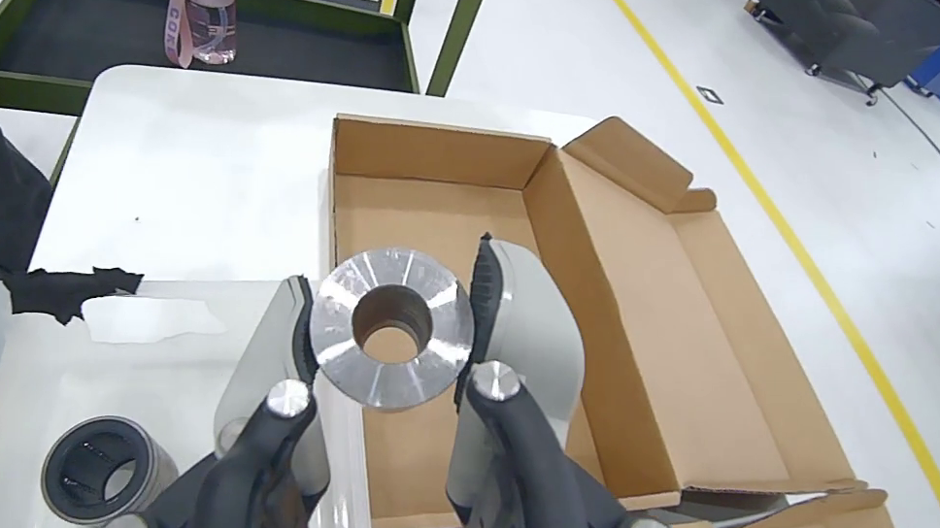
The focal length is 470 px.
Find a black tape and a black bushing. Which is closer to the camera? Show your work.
Black tape: pixel (68, 288), depth ≈ 24.0 cm
Black bushing: pixel (107, 468), depth ≈ 27.2 cm
Comparison: 24.0 < 27.2
Answer: black tape
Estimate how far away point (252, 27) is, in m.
0.843
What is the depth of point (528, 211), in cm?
47.6
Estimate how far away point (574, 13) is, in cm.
222.5
